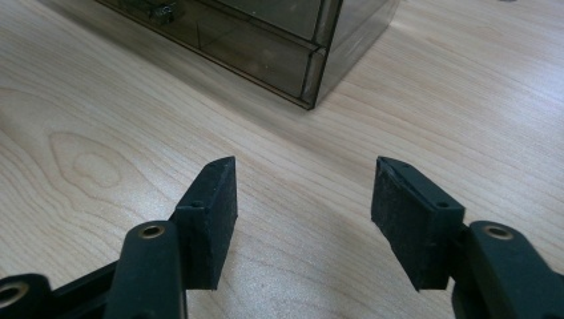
**Question:** Find the depth of the spot at (385, 29).
**Answer:** Its depth is about 0.222 metres.

**Question:** The spot at (234, 275) vs the spot at (476, 209): is the first one farther from the camera?
**Answer:** No.

**Question:** how far is it the spot at (385, 29) to the spot at (287, 299)
**Answer:** It comes to 0.207 metres.

**Question:** how much farther is the spot at (306, 52) compared to the spot at (287, 299)
**Answer:** About 0.033 metres further away.

**Question:** Camera-wise, the spot at (303, 130) or the spot at (443, 83), which is closer?
**Answer:** The spot at (303, 130) sits closer.

